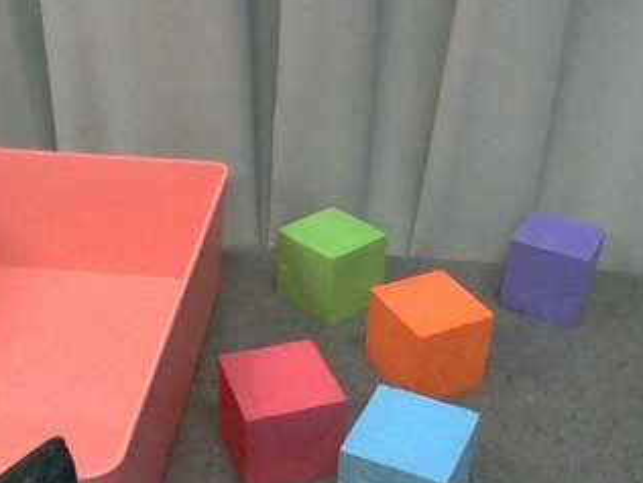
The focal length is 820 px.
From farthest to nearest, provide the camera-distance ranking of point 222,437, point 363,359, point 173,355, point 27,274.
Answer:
point 27,274, point 363,359, point 222,437, point 173,355

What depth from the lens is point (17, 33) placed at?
678 mm

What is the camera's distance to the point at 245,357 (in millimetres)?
482

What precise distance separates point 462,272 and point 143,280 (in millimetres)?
272

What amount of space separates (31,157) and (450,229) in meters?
0.348

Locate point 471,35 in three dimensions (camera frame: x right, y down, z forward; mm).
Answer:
(113, -153, 627)

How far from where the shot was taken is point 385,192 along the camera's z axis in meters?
0.723

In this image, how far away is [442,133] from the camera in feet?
2.197

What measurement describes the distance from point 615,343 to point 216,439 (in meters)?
0.318

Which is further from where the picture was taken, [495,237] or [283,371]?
[495,237]

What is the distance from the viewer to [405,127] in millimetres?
695

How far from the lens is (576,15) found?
2.095ft

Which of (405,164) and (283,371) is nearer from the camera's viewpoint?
(283,371)

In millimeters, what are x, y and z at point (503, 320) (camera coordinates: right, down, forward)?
(144, 63, 639)

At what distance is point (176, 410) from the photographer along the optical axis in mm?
479

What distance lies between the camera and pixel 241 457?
0.460 meters

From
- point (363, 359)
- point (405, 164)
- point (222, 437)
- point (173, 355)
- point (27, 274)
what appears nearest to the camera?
point (173, 355)

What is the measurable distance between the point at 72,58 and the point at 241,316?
0.820 feet

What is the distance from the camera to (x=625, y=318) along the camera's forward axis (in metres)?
0.651

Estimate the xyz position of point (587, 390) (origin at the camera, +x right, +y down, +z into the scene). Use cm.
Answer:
(18.9, 10.6, 56.7)

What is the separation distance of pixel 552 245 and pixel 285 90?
0.241 m

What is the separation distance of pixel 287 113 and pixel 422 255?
0.176 m
